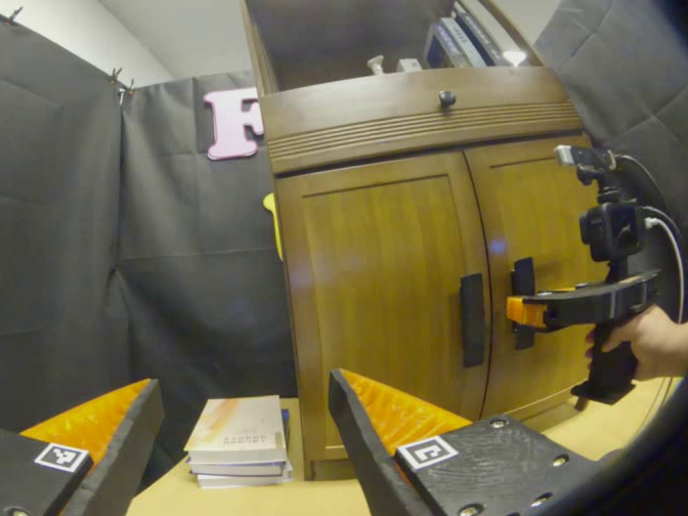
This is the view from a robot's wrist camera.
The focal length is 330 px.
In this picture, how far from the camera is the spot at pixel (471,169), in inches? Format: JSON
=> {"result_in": 16}
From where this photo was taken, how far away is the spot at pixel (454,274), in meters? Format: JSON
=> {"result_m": 0.43}
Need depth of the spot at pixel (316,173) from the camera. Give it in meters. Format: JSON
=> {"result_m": 0.43}
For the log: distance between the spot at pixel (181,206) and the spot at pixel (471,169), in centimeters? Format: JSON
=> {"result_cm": 88}
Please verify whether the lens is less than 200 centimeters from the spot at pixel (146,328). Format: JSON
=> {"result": true}
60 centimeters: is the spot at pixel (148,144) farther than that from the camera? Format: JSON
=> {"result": true}
